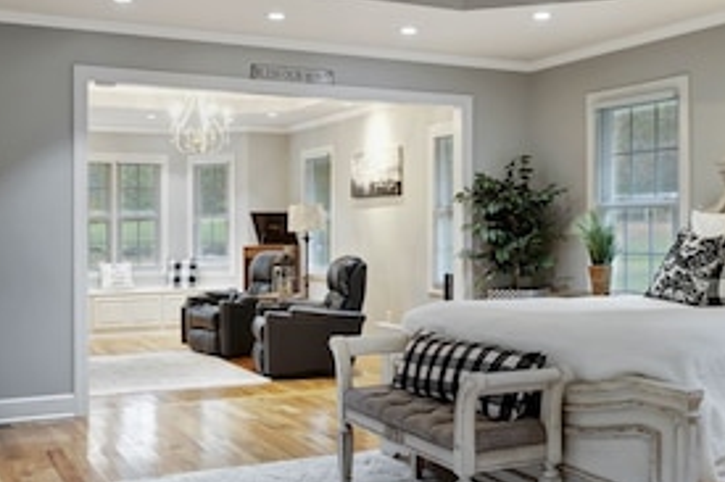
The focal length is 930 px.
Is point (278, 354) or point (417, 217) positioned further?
point (417, 217)

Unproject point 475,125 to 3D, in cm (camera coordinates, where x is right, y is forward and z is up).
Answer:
(84, 685, 86)

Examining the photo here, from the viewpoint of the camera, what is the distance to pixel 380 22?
5.66 m

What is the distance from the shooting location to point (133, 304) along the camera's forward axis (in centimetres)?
1032

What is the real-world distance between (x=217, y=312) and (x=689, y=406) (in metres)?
5.67

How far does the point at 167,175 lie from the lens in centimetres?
1114

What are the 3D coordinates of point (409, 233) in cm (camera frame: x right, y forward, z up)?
(44, 868, 8)

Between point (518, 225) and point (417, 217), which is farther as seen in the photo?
point (417, 217)

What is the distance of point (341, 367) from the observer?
3942 mm

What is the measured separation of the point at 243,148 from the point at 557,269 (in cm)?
537

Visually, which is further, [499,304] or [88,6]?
[88,6]

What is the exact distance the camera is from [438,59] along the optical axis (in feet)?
21.8

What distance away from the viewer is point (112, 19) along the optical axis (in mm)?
5546

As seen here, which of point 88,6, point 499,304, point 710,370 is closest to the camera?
point 710,370

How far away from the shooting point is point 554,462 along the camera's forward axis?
324cm

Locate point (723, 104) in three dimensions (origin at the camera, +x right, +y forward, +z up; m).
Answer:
(2.13, 5.46, 0.81)

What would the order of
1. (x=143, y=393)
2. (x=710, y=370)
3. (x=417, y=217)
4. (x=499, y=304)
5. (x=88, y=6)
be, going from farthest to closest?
1. (x=417, y=217)
2. (x=143, y=393)
3. (x=88, y=6)
4. (x=499, y=304)
5. (x=710, y=370)

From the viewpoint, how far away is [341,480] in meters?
4.00

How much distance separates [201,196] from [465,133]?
17.1 ft

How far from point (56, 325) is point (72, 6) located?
1.85 metres

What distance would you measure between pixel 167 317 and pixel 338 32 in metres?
5.55

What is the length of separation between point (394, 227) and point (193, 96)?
2.28 metres

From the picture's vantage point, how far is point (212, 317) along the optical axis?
317 inches
